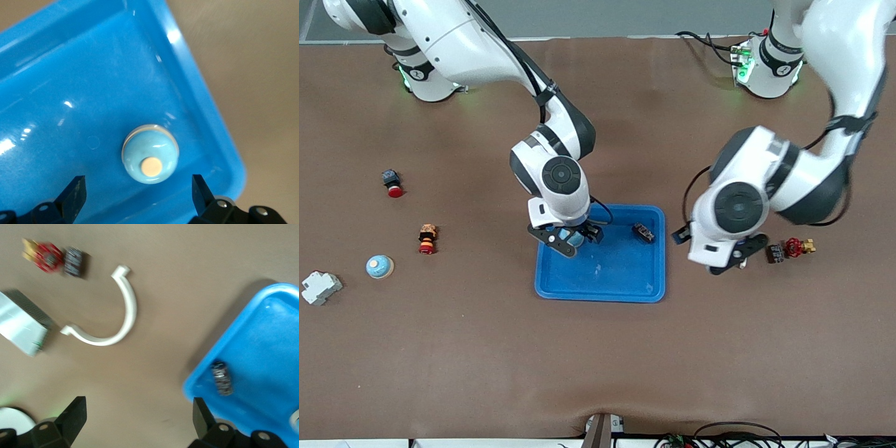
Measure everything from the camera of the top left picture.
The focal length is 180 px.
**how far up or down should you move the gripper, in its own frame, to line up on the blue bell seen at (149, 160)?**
Up by 1.2 cm.

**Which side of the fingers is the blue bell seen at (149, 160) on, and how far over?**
Right by 1.0 cm.

